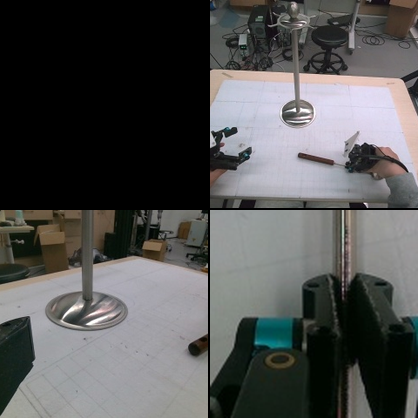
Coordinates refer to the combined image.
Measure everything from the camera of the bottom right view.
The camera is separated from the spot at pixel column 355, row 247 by 0.104 metres.
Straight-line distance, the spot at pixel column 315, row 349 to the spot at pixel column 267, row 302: 0.041 metres.
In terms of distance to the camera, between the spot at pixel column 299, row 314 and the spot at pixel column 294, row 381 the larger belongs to the spot at pixel column 299, row 314.
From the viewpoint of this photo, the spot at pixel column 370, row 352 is 0.080 metres away.
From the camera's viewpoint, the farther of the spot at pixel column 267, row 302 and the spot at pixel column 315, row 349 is the spot at pixel column 267, row 302.
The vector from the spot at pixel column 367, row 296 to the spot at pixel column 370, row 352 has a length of 0.013 metres.
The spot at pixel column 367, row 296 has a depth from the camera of 0.083 metres.
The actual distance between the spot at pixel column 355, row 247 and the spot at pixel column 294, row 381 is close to 0.055 metres.
